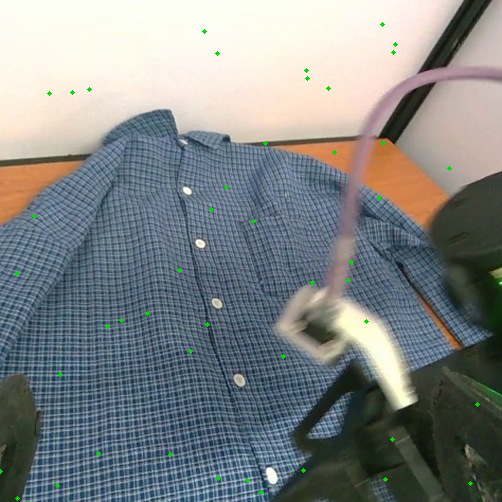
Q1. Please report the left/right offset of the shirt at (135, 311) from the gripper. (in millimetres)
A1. 95 mm to the left

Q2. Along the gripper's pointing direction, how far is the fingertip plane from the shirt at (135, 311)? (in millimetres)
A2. Roughly 275 mm

